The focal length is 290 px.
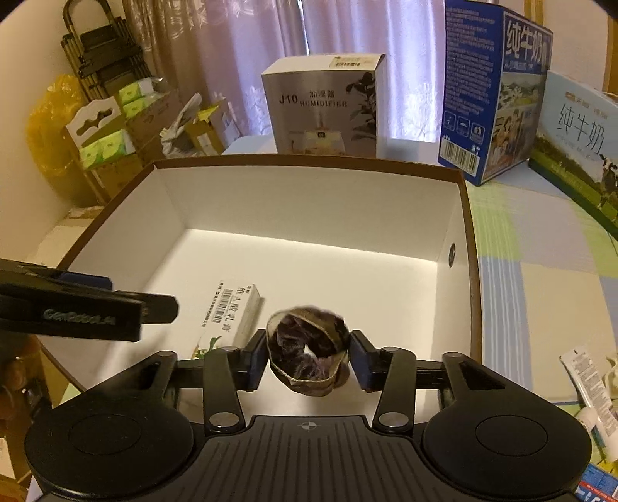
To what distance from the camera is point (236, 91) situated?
1.040 meters

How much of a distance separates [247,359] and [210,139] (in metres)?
0.834

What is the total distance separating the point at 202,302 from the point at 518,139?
1.661 ft

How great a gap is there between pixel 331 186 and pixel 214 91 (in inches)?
44.65

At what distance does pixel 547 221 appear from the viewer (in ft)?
0.987

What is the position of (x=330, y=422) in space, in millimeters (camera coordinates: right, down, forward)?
(4, 34, 57)

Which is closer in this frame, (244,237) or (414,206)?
(414,206)

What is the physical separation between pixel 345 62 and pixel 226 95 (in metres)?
1.031

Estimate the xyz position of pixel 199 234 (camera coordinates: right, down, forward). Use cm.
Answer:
(-14.6, -4.0, 35.5)

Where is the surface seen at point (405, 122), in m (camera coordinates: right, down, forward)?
(0.395, -0.596, 1.054)

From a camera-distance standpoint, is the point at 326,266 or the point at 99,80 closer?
the point at 326,266

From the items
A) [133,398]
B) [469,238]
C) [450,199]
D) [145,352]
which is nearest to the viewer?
[133,398]

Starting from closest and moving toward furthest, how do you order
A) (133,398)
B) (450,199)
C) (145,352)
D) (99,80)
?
1. (133,398)
2. (450,199)
3. (145,352)
4. (99,80)

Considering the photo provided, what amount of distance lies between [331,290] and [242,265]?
4.10 inches

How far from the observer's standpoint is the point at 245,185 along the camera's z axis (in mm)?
279

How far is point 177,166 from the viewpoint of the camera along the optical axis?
28.3 centimetres

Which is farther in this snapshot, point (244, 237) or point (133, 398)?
point (244, 237)

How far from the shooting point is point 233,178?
275 mm

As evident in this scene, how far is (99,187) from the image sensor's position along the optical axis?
2.670ft

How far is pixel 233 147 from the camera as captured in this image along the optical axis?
1.681 ft

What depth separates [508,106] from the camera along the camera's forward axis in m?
0.274

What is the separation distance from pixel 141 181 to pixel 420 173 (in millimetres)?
291

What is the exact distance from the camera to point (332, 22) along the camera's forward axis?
2.527 feet
